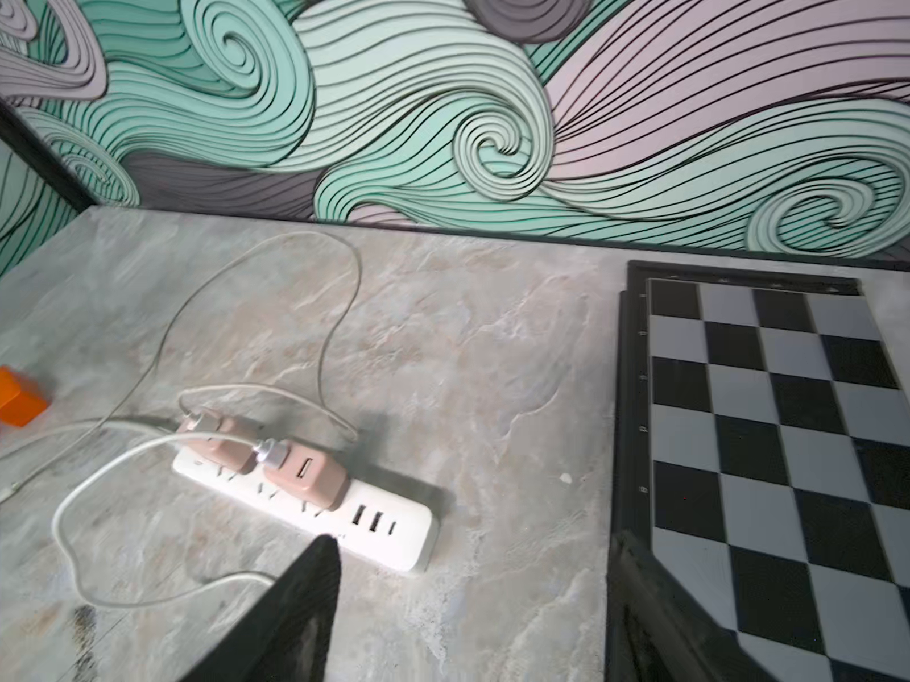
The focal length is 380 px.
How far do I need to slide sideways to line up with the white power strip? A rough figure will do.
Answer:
Maybe 0.06 m to the left.
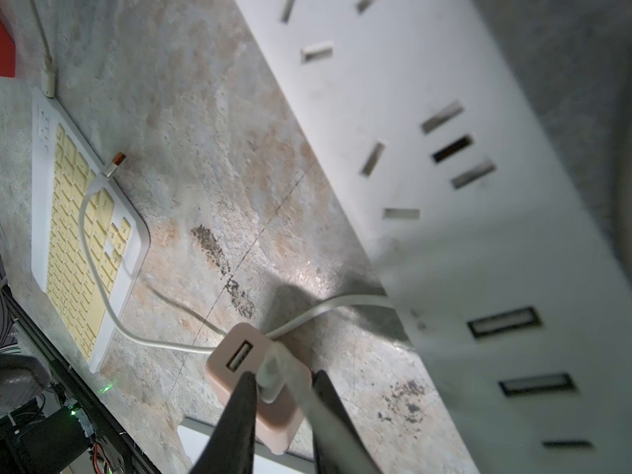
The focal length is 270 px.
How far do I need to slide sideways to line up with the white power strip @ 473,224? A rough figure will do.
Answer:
Maybe 0.04 m to the right.
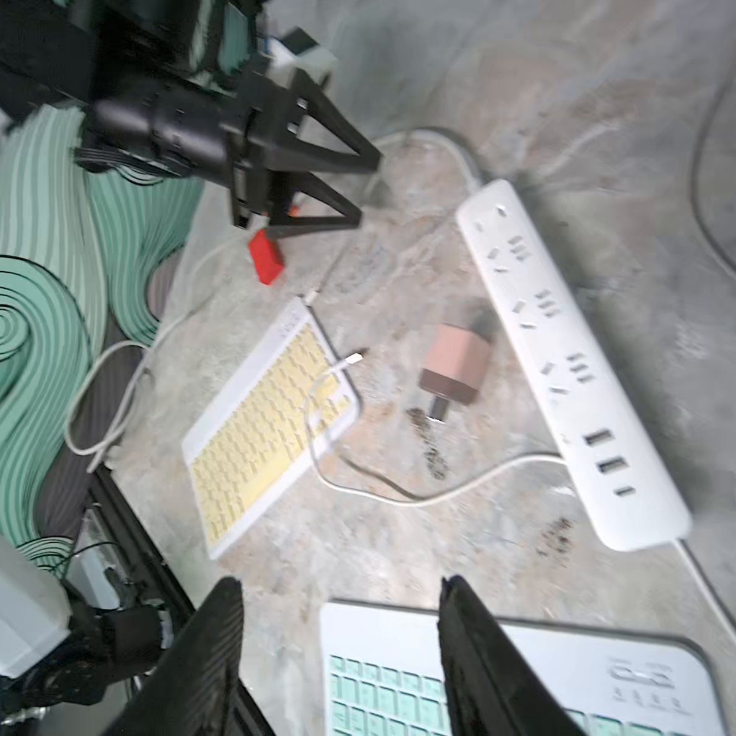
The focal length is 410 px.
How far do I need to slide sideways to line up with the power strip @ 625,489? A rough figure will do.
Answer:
Maybe 0.14 m to the right.
